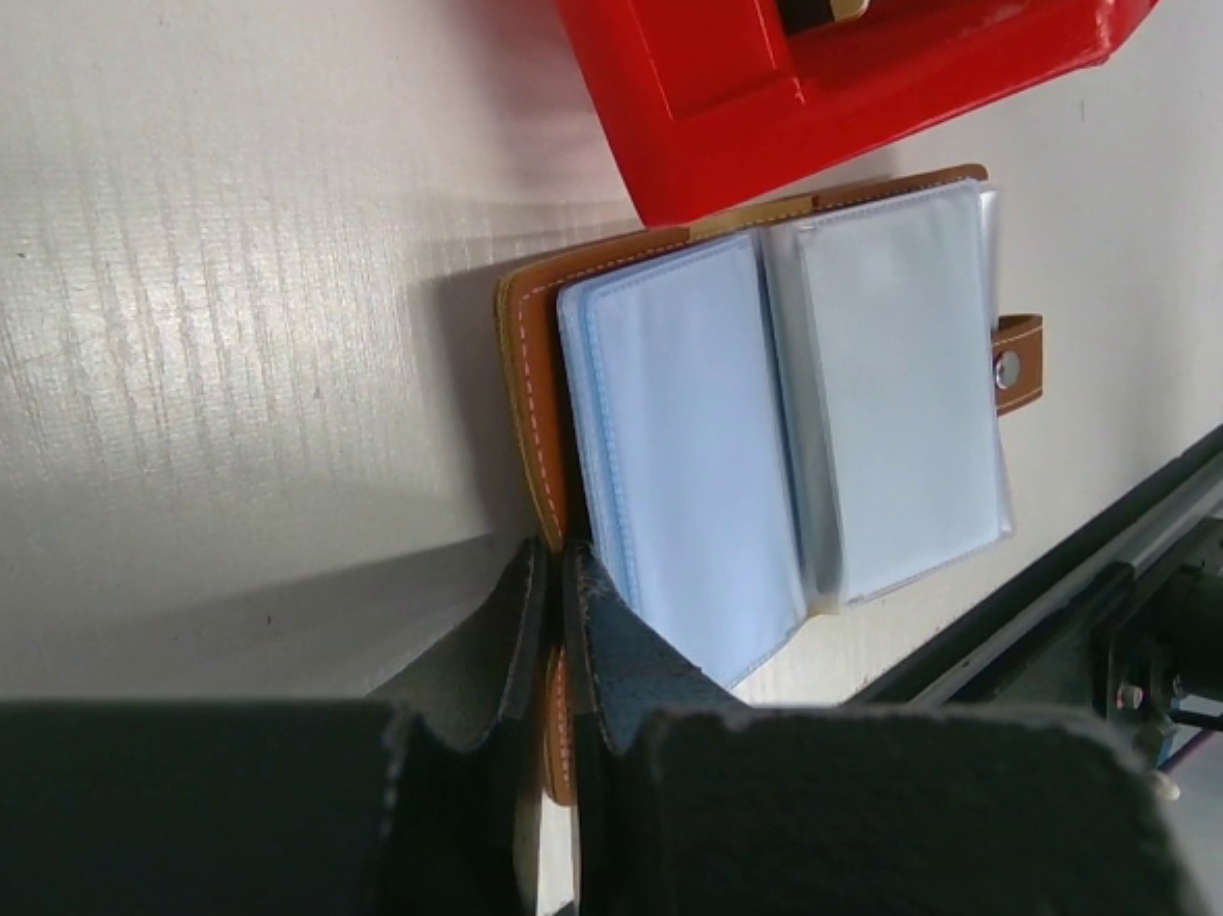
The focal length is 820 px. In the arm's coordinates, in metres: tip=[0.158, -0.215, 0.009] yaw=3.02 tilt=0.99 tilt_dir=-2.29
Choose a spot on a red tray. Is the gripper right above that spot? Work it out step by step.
Red tray: at (721, 109)
Going straight down, the gripper lands at: (518, 533)
Offset right in the picture ≈ 0.009 m
Offset up in the picture ≈ 0.071 m
Picture right, in the arm's axes = (cos(yaw), sin(yaw)) = (cos(3.02), sin(3.02)) = (-0.993, 0.121)
Picture up, in the arm's axes = (-sin(yaw), cos(yaw)) = (-0.121, -0.993)
Move = offset right × picture right + offset up × picture up = 0.009 × (-0.993, 0.121) + 0.071 × (-0.121, -0.993) = (-0.018, -0.069) m
Target = tip + move = (0.158, -0.215) + (-0.018, -0.069) = (0.140, -0.284) m
Distance to move = √((-0.018)² + (-0.069)²) = 0.071 m
Lined up (within 0.02 m)? 0.071 ≥ 0.02, so no
